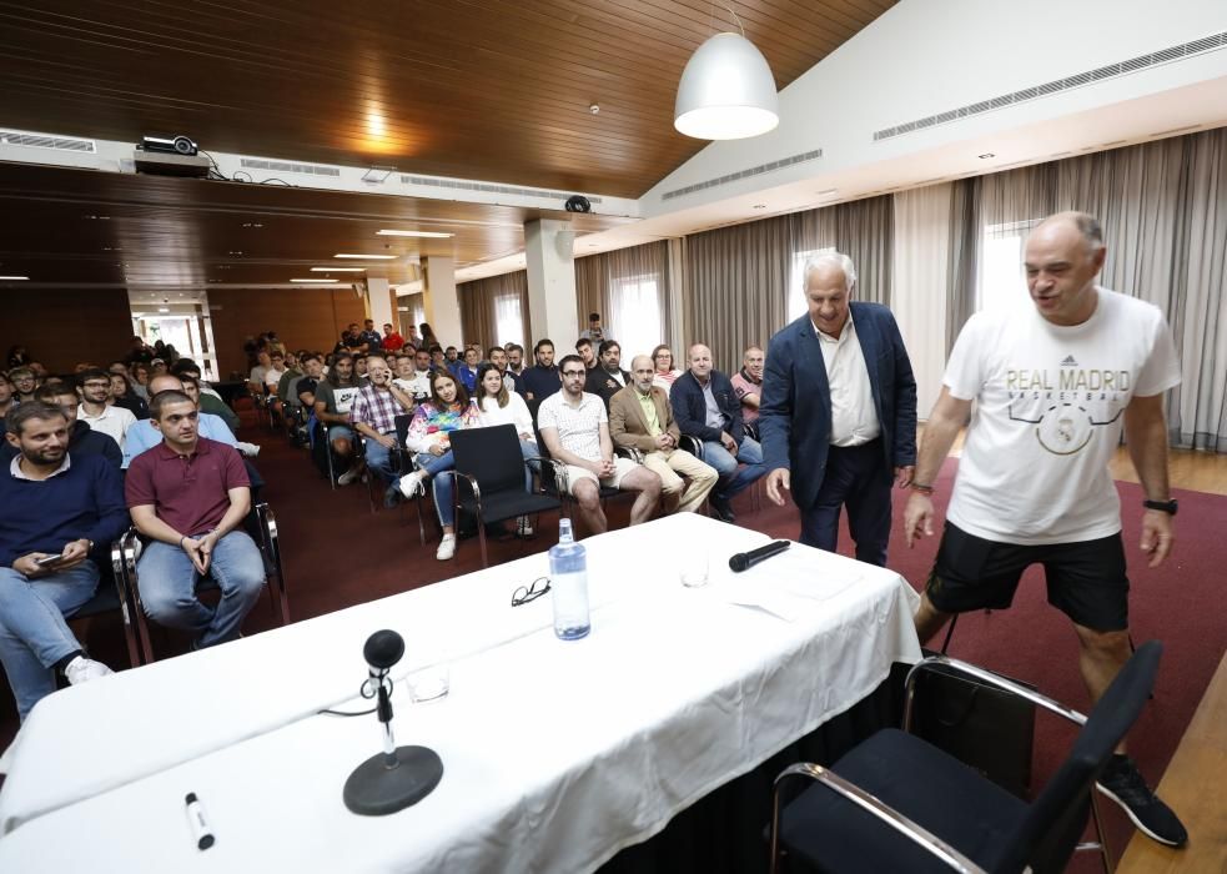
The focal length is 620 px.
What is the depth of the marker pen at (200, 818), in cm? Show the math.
Edge pixels: (189, 792), (208, 850)
Actual span parallel to the image plane ≈ 8.8 cm
Apparent span = √((208 - 189)² + (850 - 792)²) = 61 px
Distance from the camera = focal length × actual span / apparent span = 620 × 8.8 / 61 = 89.4 cm
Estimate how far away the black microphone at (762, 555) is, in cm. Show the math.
Edge pixels: (730, 569), (790, 541)
Actual span parallel to the image plane ≈ 18.4 cm
Apparent span = √((790 - 730)² + (569 - 541)²) = 66 px
Distance from the camera = focal length × actual span / apparent span = 620 × 18.4 / 66 = 172.8 cm
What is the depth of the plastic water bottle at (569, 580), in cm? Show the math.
Edge pixels: (565, 518), (572, 641)
Actual span parallel to the image plane ≈ 27.2 cm
Apparent span = √((572 - 565)² + (641 - 518)²) = 123 px
Distance from the camera = focal length × actual span / apparent span = 620 × 27.2 / 123 = 137.1 cm
